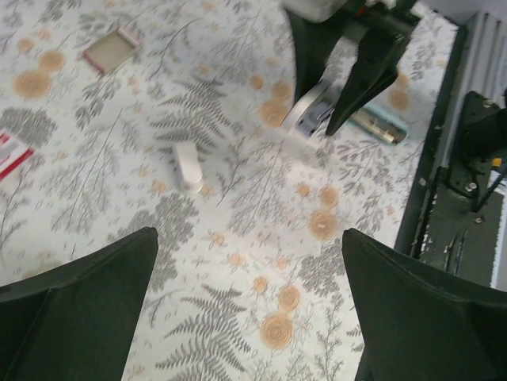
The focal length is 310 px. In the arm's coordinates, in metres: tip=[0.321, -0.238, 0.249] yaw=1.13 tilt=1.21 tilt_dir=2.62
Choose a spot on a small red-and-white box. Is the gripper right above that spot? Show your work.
Small red-and-white box: at (14, 151)
Where the gripper would land: (208, 271)
Error right in the picture ~ -0.226 m
Error up in the picture ~ 0.126 m
Picture right, in the arm's axes = (cos(yaw), sin(yaw)) = (cos(1.13), sin(1.13)) = (0.427, 0.904)
Picture up, in the arm's axes = (-sin(yaw), cos(yaw)) = (-0.904, 0.427)
Move = error right * picture right + error up * picture up = -0.226 * (0.427, 0.904) + 0.126 * (-0.904, 0.427) = (-0.210, -0.151) m
Target = tip + move = (0.321, -0.238) + (-0.210, -0.151) = (0.111, -0.389) m
Distance to move = sqrt((-0.210)**2 + (-0.151)**2) = 0.259 m
Lined up (within 0.02 m)? 0.259 >= 0.02, so no
